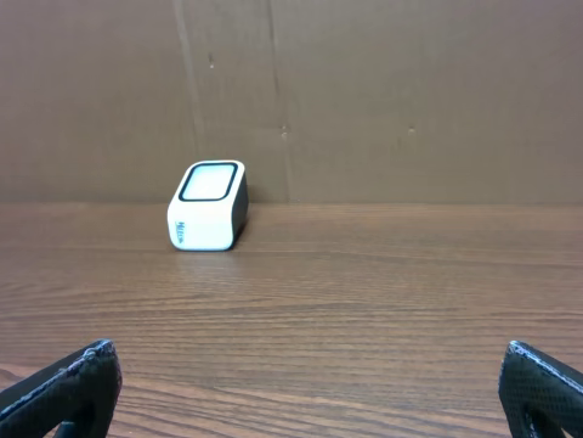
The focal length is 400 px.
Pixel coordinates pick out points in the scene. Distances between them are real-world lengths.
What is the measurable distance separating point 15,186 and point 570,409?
3.126 feet

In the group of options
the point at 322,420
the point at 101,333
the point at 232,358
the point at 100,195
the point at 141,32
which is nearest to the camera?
the point at 322,420

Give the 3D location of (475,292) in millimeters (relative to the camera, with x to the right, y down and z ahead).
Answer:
(195, 78, 407)

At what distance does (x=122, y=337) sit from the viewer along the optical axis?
0.399 m

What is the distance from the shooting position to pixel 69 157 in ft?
2.437

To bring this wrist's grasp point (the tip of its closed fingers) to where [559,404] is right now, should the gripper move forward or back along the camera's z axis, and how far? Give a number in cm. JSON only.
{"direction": "back", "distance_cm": 2.4}

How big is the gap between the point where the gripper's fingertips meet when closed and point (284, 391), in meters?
0.248

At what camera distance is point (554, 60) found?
0.502m

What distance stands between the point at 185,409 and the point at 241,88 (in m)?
0.466

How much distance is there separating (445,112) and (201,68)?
377 millimetres

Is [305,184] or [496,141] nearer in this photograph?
[496,141]

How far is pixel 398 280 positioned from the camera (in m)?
0.441

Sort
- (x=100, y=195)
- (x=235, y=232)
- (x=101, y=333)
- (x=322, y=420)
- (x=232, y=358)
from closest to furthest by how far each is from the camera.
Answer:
(x=322, y=420) → (x=232, y=358) → (x=101, y=333) → (x=235, y=232) → (x=100, y=195)

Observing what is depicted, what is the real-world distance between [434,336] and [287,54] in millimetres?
438

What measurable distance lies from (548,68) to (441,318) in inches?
14.93

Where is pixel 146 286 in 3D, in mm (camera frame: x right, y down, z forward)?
(-173, 81, 478)

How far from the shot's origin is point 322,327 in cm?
38.2

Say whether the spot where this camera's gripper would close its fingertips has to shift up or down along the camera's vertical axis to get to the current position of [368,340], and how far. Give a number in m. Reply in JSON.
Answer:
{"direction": "down", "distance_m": 0.077}

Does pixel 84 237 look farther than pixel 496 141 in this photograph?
Yes

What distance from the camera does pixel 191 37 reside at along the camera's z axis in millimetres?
601

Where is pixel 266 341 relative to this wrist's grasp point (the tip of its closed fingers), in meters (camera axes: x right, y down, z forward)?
(-0.027, 0.081, 0.279)

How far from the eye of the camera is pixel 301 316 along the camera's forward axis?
1.314 feet

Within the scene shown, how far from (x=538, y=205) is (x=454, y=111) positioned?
194 mm

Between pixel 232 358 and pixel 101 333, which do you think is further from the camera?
pixel 101 333

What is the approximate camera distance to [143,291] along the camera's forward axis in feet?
1.544

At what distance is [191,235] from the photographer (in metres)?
0.541

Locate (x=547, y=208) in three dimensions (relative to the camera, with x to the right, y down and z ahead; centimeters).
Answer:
(38.0, -1.5, 56.5)
